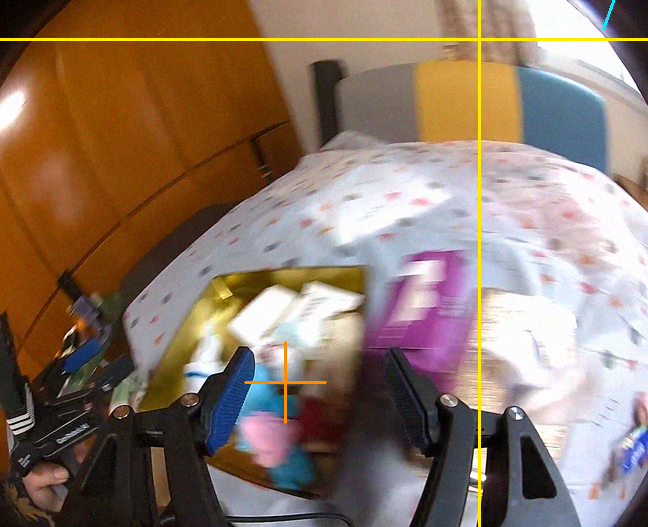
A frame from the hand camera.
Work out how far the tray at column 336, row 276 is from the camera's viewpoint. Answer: Estimated at 13.8 inches.
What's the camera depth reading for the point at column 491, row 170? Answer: Close to 21.3 inches.
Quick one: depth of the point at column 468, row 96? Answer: Looks like 21.6 inches.
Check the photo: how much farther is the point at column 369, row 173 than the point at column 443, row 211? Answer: The point at column 369, row 173 is 4.7 inches farther back.
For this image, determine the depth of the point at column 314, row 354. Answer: I'd estimate 10.9 inches.
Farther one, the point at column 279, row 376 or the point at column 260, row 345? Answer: My answer is the point at column 260, row 345.
